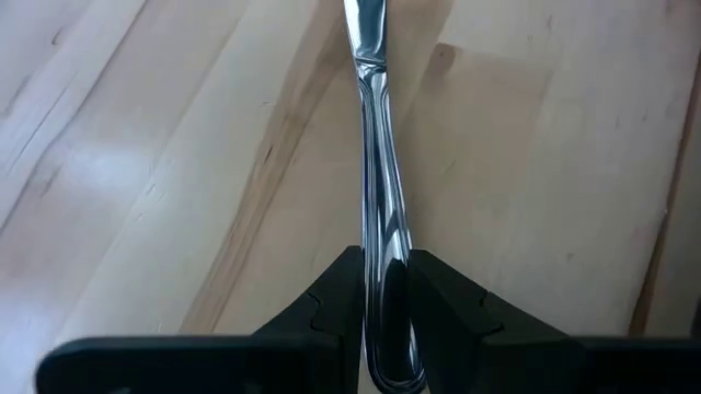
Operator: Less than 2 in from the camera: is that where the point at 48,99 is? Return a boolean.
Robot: false
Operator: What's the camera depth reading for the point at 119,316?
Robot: The estimated depth of the point at 119,316 from the camera is 3.0 in.
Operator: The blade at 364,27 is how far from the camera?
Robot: In camera coordinates, the blade at 364,27 has a depth of 3.0 in.
